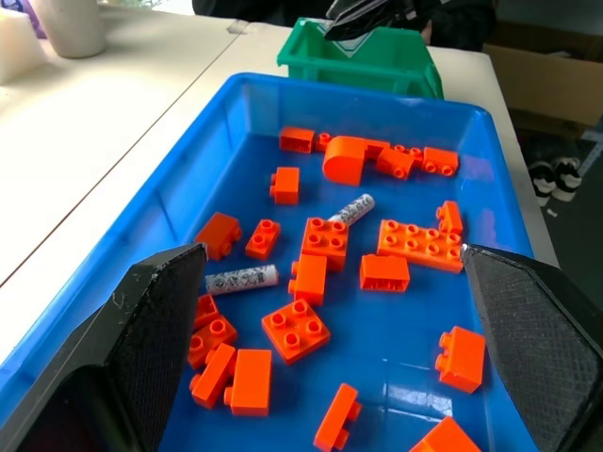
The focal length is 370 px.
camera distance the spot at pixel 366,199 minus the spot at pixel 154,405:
22 centimeters.
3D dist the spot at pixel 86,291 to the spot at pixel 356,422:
14 centimeters.
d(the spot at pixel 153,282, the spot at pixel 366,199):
23 centimeters.
